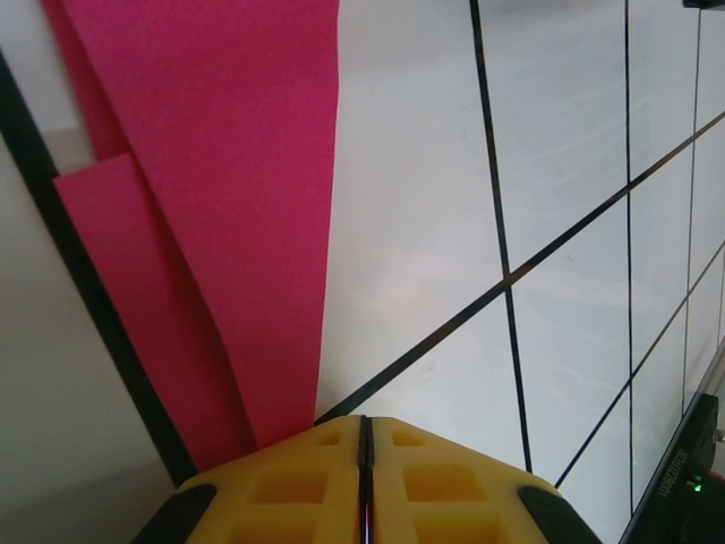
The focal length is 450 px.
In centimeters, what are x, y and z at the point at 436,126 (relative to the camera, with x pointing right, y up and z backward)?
(1.8, 3.5, -10.5)

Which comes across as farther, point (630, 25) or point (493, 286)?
point (630, 25)

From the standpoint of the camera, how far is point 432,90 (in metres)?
0.103

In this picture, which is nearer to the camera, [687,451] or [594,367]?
[594,367]

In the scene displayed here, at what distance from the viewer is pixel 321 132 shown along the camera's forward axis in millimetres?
81

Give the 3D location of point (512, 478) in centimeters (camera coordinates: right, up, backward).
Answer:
(2.2, -3.0, -6.4)

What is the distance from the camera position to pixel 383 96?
0.306 feet

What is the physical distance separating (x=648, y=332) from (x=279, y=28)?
0.810 feet

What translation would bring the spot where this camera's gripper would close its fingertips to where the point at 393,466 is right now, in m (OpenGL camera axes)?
(0.004, 0.005, 0.025)

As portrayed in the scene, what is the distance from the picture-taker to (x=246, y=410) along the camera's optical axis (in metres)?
0.078

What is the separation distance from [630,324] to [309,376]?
194 millimetres

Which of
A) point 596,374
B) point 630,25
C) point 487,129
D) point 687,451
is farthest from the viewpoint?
point 687,451

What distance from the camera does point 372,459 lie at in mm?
71

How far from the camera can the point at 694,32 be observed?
22.5cm

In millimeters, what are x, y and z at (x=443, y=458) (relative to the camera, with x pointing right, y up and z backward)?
(13, -29, -71)

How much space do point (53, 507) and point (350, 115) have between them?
0.264ft

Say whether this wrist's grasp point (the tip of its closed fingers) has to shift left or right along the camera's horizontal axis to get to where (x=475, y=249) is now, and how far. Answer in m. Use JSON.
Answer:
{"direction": "right", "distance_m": 0.030}

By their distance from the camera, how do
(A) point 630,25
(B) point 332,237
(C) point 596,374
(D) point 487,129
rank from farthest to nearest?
(C) point 596,374
(A) point 630,25
(D) point 487,129
(B) point 332,237

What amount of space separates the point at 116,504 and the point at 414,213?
0.259 feet

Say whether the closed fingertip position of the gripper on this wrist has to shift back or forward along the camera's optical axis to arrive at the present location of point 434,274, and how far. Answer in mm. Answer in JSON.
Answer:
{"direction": "forward", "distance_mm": 18}

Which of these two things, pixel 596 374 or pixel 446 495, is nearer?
pixel 446 495

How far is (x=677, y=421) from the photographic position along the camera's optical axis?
1.032 ft

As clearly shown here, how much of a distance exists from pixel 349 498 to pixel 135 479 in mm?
35

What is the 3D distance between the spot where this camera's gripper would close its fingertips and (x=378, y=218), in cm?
4.7

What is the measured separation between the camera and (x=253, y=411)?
0.258 ft

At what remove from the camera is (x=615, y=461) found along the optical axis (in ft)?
0.752

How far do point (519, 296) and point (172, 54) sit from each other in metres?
0.116
